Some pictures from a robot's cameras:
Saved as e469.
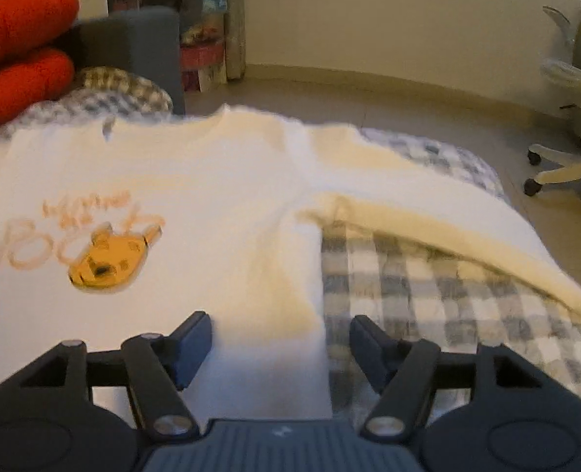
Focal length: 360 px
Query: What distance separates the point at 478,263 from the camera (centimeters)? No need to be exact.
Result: 21 cm.
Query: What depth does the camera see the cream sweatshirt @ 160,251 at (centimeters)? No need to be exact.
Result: 21 cm.
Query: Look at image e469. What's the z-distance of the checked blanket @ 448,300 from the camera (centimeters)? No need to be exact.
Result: 18 cm.
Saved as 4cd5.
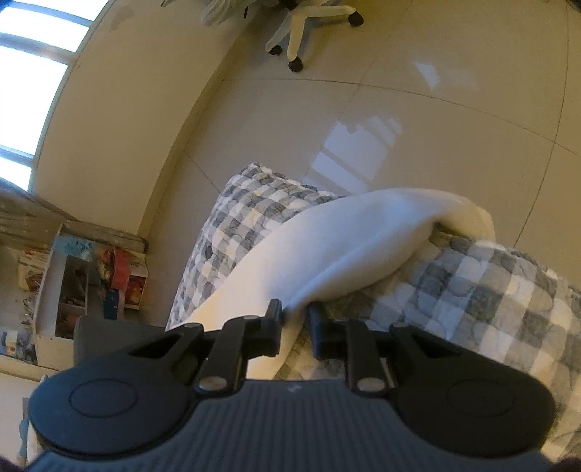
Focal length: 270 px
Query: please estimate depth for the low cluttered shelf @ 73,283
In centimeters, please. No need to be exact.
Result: 143 cm.
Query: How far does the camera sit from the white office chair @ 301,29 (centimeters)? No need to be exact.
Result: 93 cm.
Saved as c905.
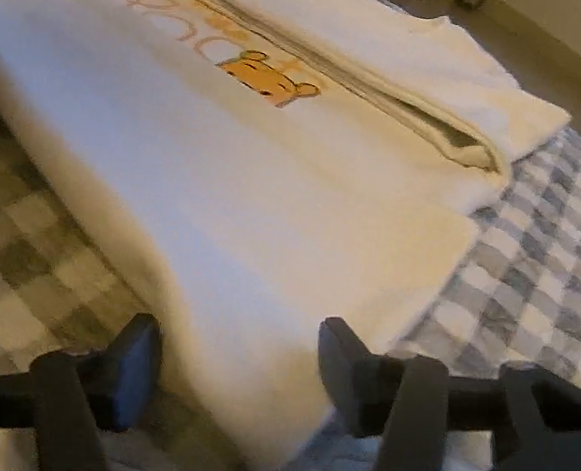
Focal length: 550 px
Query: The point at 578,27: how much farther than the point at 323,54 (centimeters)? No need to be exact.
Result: 155 cm.
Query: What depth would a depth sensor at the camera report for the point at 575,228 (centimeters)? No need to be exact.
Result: 29 cm.
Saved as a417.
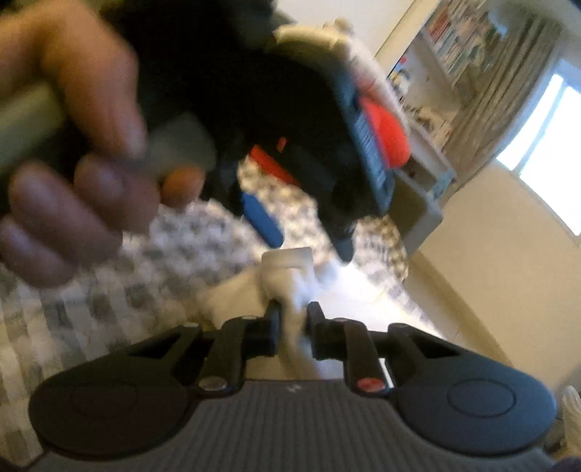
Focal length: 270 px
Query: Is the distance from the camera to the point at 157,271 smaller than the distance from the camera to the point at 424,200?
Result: Yes.
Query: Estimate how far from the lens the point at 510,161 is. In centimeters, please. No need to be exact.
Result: 152 cm.
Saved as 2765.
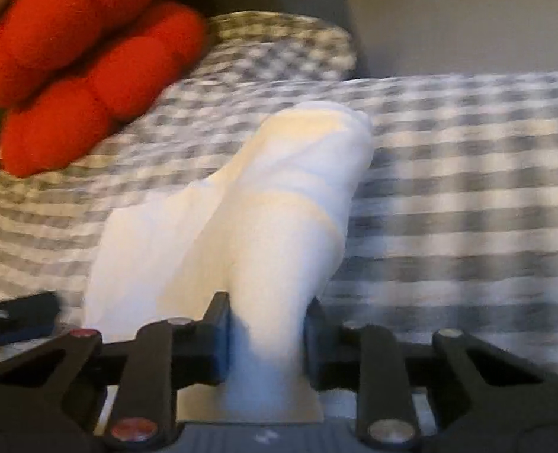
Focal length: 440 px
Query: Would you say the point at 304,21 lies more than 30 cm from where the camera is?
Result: Yes.
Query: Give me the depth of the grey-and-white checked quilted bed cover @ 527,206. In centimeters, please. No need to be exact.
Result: 23 cm.
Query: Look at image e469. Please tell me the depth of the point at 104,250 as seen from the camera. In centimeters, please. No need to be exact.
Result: 21 cm.
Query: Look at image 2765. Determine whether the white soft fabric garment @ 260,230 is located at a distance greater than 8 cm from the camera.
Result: Yes.
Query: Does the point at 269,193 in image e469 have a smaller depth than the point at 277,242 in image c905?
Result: No.
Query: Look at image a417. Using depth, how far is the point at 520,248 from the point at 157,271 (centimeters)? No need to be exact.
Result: 222 cm.
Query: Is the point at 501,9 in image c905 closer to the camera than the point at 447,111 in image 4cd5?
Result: No.
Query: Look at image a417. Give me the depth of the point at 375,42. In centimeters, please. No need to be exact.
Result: 107 cm.
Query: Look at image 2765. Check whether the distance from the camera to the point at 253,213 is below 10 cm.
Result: No.
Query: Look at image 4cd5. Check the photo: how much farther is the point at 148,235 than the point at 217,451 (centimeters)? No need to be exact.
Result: 192 cm.
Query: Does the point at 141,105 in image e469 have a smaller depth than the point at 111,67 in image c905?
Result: No.
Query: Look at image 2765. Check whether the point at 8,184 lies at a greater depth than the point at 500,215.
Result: Yes.
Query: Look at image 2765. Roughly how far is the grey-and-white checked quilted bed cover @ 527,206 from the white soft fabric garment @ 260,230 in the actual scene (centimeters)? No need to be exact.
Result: 17 cm.
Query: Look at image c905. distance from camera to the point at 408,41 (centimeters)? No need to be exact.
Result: 36 cm.
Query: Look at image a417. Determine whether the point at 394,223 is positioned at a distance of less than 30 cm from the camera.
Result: No.
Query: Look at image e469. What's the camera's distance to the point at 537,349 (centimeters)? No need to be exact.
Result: 15 cm.
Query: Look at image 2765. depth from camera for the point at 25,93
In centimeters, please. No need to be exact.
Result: 51 cm.
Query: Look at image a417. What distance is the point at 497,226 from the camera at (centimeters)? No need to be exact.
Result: 163 cm.
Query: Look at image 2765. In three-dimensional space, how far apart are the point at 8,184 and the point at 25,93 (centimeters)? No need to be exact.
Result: 19 cm.
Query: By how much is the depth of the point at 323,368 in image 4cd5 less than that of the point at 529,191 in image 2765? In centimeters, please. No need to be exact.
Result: 8 cm.
